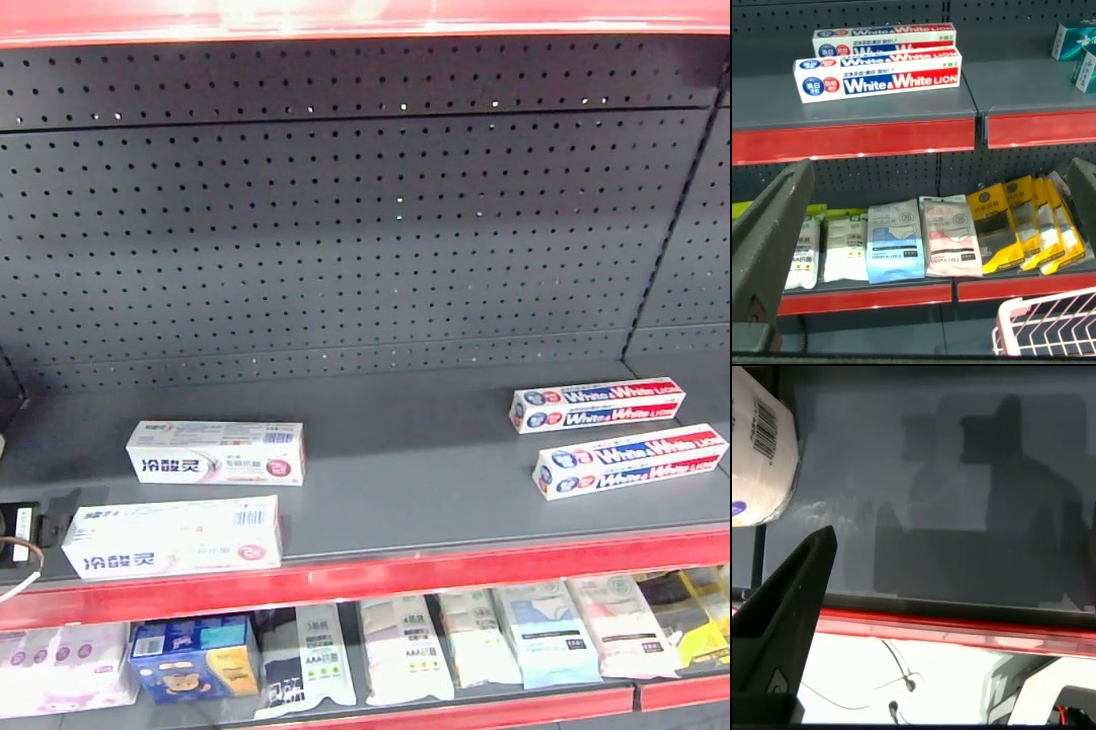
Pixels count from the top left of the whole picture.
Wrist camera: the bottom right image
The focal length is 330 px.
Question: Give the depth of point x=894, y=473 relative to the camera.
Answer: 18.7 cm.

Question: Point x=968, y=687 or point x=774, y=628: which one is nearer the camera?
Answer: Point x=774, y=628.

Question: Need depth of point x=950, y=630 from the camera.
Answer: 17.6 cm.

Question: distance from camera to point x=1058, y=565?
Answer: 16.2 cm.

